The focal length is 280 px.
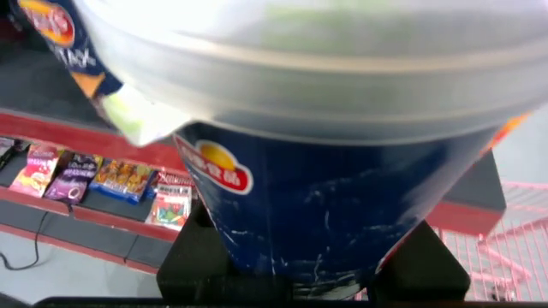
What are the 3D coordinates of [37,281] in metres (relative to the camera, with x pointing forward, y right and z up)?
(1.144, -0.985, -0.537)

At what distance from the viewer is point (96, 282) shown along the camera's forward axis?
1.151 meters

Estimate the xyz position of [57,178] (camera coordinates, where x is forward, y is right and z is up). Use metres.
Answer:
(0.803, -0.631, -0.076)

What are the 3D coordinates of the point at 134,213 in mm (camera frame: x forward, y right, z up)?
(763, -385, -168)

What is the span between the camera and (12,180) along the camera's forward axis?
31.56 inches

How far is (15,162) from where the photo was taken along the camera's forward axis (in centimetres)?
83.0

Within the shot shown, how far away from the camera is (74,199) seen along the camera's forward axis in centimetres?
76.7

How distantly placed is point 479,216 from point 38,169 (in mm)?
1055

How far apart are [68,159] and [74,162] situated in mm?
27

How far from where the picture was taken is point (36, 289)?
3.704 feet

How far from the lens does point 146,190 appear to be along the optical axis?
792mm

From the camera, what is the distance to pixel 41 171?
0.803 m

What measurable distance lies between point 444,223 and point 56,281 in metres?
1.447

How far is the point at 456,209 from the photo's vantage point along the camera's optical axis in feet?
1.120

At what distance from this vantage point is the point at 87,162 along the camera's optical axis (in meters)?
0.826
